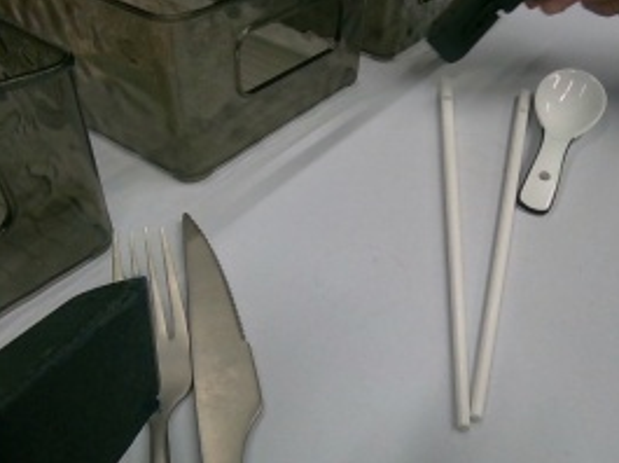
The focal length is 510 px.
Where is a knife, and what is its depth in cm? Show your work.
Location: (225, 372)
Edge pixels: (196, 380), (256, 375)
Span in pixels = √((256 − 196)² + (380 − 375)²) = 60 px
Actual span ≈ 2.0 cm
Depth = focal length × actual span ÷ span in pixels = 510 × 2.0 ÷ 60 = 17.0 cm
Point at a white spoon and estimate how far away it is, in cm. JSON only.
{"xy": [568, 101], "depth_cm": 31.7}
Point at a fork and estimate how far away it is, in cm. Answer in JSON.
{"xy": [169, 319], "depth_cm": 18.5}
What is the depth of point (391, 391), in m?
0.177
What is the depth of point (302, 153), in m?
0.267
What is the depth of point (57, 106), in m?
0.159
